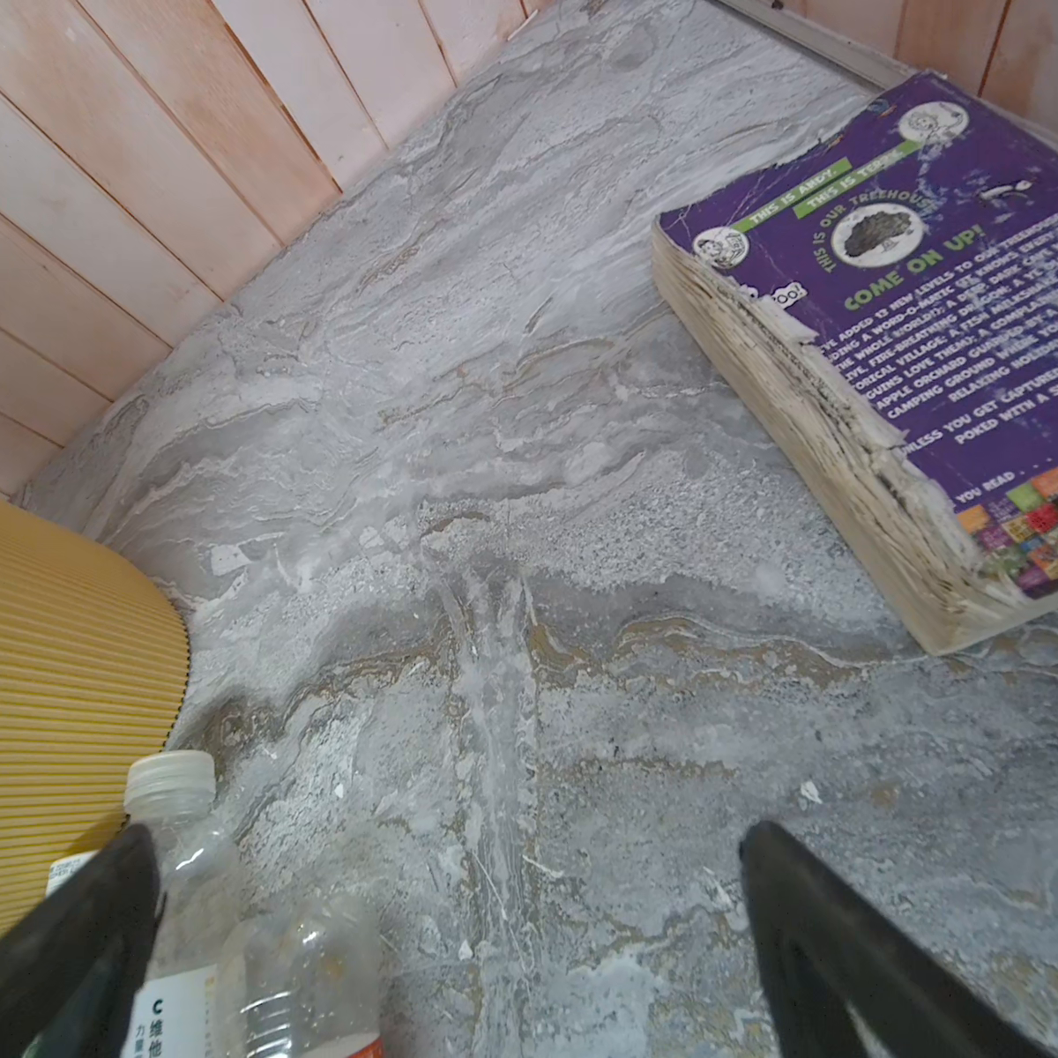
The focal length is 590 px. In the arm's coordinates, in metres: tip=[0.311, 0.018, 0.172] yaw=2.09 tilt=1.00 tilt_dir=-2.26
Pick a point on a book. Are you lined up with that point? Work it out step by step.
Book: pixel (1044, 402)
Where the gripper would land if it went straight down: (645, 830)
Gap right in the image: about 0.147 m
Gap up in the image: about 0.115 m
Image right, in the arm's axes = (cos(yaw), sin(yaw)) = (cos(2.09), sin(2.09)) = (-0.496, 0.868)
Image up, in the arm's axes = (-sin(yaw), cos(yaw)) = (-0.868, -0.496)
Move = gap right * image right + gap up * image up = 0.147 * (-0.496, 0.868) + 0.115 * (-0.868, -0.496) = (-0.173, 0.071) m
Target = tip + move = (0.311, 0.018) + (-0.173, 0.071) = (0.138, 0.089) m
Distance to move = sqrt((-0.173)^2 + 0.071^2) = 0.187 m
Lined up (within 0.02 m)? 0.187 >= 0.02, so no
